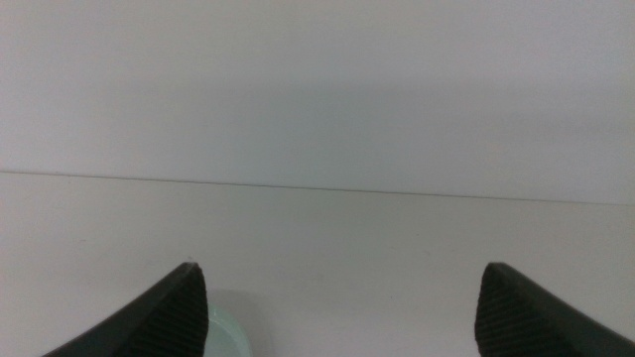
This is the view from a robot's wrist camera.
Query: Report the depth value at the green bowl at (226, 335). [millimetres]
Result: It's roughly 500 mm from the lens.
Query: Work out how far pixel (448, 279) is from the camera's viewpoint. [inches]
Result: The camera is 20.3 in from pixel (448, 279).
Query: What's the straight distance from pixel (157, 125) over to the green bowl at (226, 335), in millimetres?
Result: Roughly 294 mm in a straight line.
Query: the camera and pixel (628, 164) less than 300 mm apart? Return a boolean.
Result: False
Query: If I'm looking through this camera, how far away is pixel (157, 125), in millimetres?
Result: Roughly 610 mm.
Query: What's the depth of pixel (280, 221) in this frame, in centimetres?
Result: 61.0 cm, roughly.
